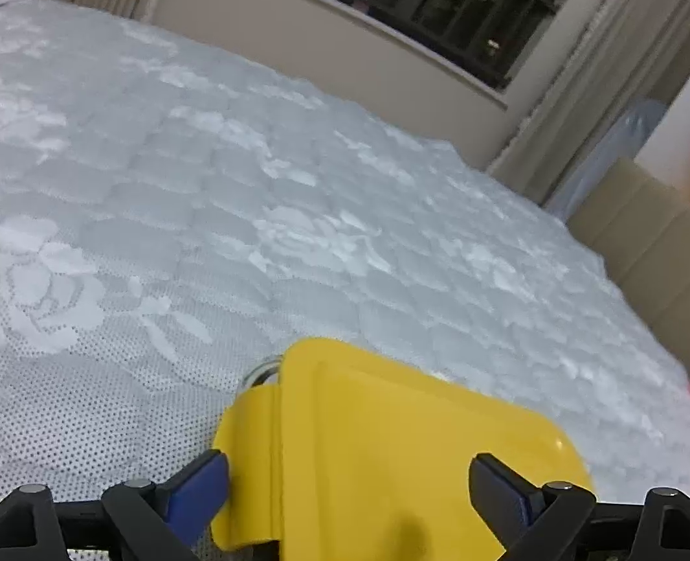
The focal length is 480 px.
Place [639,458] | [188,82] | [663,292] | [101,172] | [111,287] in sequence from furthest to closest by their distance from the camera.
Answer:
[663,292] → [188,82] → [639,458] → [101,172] → [111,287]

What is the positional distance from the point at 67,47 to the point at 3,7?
13.19 inches

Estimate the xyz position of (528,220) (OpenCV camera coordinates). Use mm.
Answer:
(446, -155, 1124)

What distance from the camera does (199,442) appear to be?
21.8 cm

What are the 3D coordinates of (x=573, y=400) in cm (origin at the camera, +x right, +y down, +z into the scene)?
(24.7, 12.3, 46.9)

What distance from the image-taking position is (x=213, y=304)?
30.7 cm

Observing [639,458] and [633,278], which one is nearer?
[639,458]

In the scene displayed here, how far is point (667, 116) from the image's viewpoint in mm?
1312

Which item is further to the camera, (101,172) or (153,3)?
(153,3)

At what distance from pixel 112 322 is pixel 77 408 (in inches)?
2.54

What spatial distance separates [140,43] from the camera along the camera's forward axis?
0.807 meters

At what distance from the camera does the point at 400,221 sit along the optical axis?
641 millimetres

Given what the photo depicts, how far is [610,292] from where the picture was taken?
1045 mm

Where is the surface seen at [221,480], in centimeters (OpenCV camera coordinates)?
(-3.4, 5.4, 12.3)

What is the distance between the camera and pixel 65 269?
262mm

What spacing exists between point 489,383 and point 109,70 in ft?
2.122

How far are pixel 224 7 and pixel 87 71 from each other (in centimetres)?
141.0

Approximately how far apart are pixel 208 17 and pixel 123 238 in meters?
1.784

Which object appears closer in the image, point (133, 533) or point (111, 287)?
point (133, 533)

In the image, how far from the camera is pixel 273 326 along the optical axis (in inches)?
12.65

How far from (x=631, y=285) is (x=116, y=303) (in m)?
1.285

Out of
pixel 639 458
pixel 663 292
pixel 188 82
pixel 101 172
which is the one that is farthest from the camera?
pixel 663 292

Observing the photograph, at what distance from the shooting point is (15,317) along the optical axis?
0.708ft
